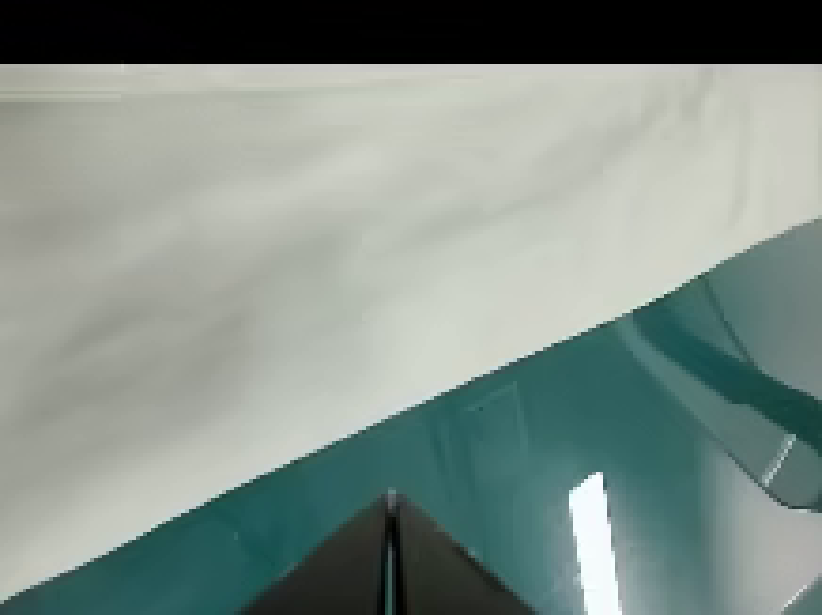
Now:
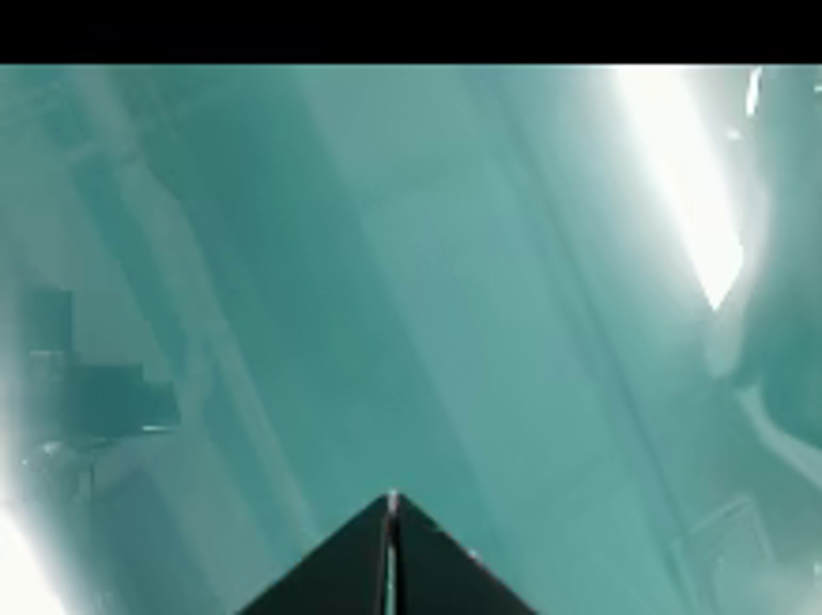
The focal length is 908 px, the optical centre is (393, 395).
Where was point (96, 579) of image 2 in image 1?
out of view
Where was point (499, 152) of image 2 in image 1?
out of view
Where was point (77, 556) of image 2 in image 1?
out of view
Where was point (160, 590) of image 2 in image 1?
out of view
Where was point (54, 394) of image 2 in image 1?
out of view
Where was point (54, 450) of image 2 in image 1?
out of view
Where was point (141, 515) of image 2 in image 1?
out of view
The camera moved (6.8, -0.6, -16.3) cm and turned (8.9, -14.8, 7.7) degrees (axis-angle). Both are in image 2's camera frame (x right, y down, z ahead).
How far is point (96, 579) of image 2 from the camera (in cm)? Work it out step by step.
Match in image 1: out of view, so can't triangulate
Depth ≈ 40.2 cm
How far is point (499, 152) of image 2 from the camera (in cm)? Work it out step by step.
Match in image 1: out of view, so can't triangulate
Depth ≈ 46.8 cm
